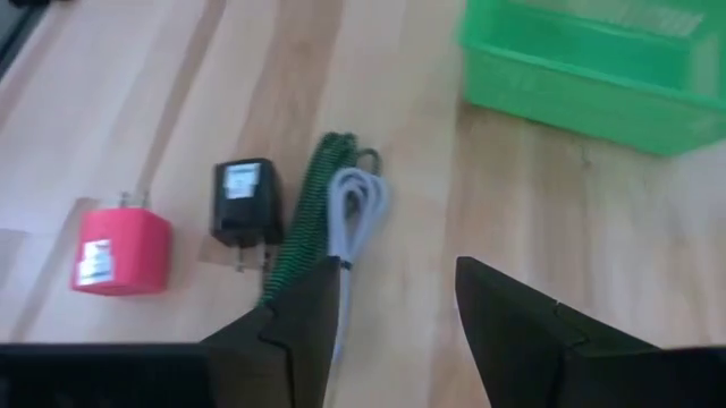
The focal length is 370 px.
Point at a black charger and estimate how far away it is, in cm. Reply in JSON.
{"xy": [247, 198], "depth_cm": 18.5}
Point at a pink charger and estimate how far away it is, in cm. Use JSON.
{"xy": [125, 243], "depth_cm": 17.8}
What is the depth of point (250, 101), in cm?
24.6
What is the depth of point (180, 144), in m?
0.235
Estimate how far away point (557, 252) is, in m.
0.198
